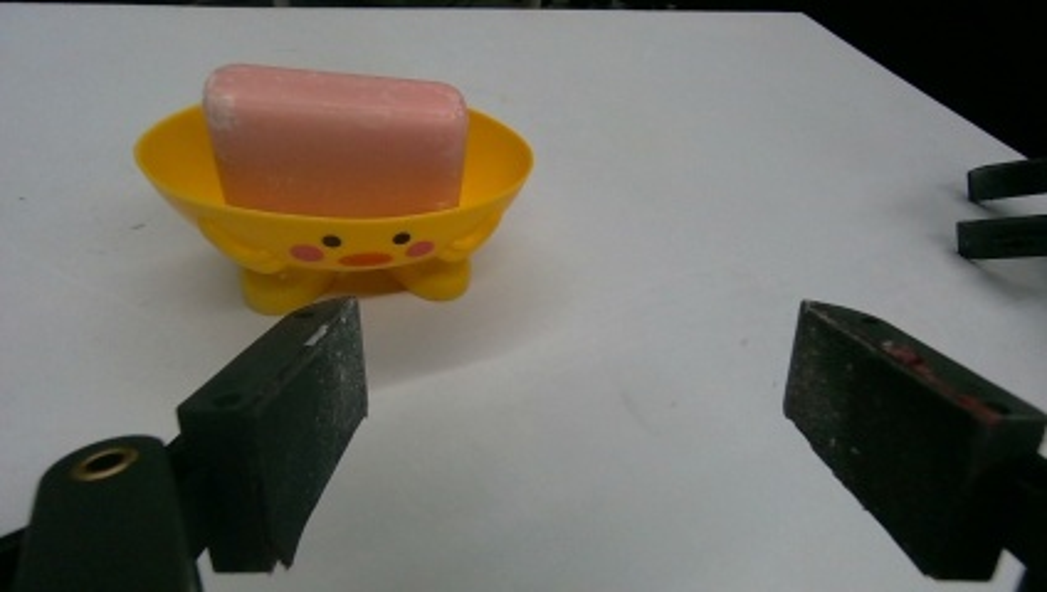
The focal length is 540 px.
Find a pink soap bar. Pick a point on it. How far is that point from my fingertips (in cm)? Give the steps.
Where the fingertips would meet: at (569, 331), depth: about 11.4 cm
Pink soap bar: at (339, 144), depth: about 16.1 cm
Forward = object depth - fingertip depth = 16.1 - 11.4 = 4.7 cm
Right of the fingertips: about -6.5 cm
Down from the fingertips: about -5.3 cm
Total distance = sqrt(forward^2 + right^2 + down^2) = sqrt(4.7^2 + (-6.5)^2 + (-5.3)^2) = 9.6 cm
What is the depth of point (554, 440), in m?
0.190
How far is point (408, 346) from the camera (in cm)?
20.2
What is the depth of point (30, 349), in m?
0.172
